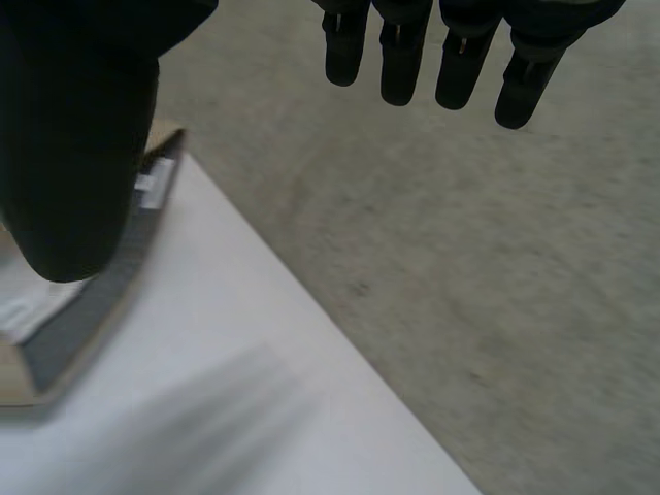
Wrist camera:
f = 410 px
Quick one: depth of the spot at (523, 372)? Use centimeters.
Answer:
About 53.7 centimeters
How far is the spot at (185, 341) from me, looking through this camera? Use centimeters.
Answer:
About 39.7 centimeters
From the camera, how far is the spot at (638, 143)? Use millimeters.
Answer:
About 464 millimeters
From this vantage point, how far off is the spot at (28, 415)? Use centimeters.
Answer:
About 29.7 centimeters
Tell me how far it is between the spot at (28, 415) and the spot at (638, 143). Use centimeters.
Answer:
About 65.1 centimeters
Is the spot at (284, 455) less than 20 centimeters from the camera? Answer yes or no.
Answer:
No
